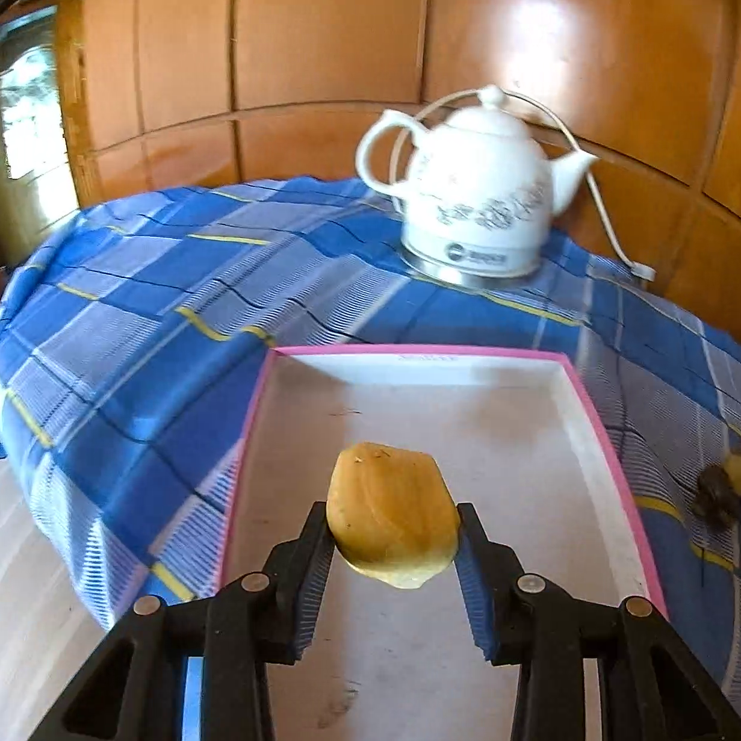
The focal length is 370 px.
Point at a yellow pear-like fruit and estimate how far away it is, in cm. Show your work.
Position in the image: (392, 512)
Edges: (327, 503), (457, 529)
Span in pixels = sqrt((457 - 327)^2 + (529 - 503)^2) = 133 px
Real span ≈ 3.9 cm
Depth = focal length * real span / span in pixels = 370 * 3.9 / 133 = 10.8 cm
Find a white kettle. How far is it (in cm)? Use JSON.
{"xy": [482, 192], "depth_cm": 26.8}
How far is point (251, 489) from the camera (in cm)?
16.9
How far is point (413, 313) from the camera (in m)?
0.30
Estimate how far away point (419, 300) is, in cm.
30.9
